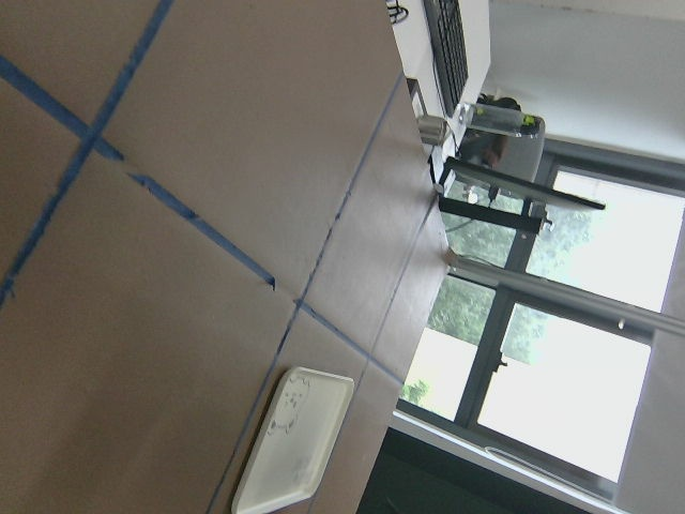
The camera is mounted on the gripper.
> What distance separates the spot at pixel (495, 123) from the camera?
Its depth is about 150.4 centimeters.
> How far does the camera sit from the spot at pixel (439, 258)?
Depth: 137.4 centimeters.
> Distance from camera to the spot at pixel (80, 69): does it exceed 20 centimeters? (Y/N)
Y
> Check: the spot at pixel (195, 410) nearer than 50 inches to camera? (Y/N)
Y
